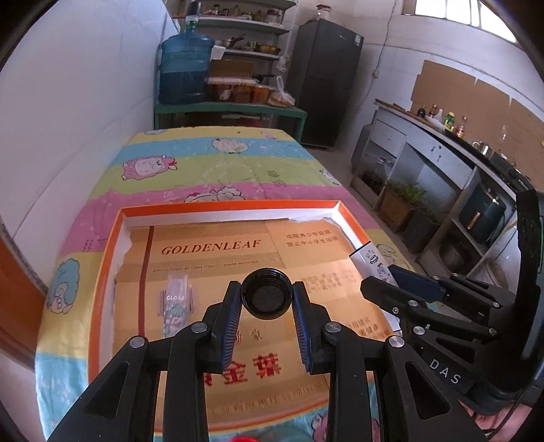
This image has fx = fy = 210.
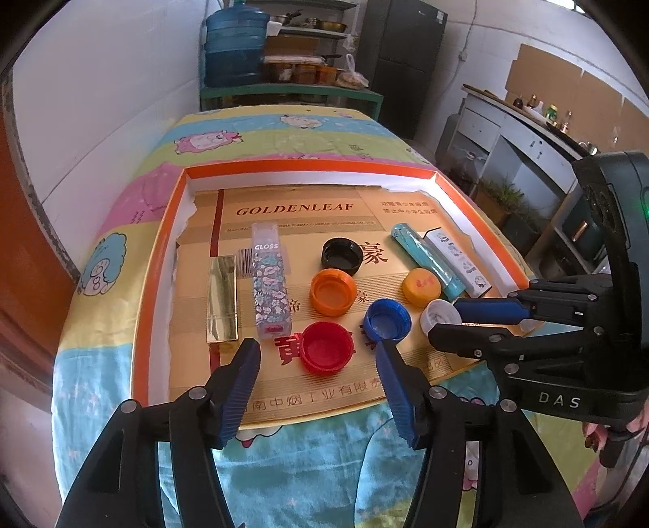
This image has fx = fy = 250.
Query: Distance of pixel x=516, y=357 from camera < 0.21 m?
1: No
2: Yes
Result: 2: Yes
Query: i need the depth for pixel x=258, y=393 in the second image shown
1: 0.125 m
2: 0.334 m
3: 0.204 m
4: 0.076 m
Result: 1: 0.125 m
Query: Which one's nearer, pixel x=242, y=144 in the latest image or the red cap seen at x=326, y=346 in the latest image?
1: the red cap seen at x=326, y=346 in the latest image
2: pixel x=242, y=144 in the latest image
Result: 1: the red cap seen at x=326, y=346 in the latest image
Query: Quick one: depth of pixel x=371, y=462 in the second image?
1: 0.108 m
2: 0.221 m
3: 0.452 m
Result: 1: 0.108 m
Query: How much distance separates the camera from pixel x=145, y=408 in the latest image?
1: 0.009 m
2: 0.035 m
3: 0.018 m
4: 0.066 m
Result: 4: 0.066 m
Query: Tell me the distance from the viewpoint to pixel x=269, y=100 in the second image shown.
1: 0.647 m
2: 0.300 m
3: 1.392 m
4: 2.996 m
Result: 3: 1.392 m
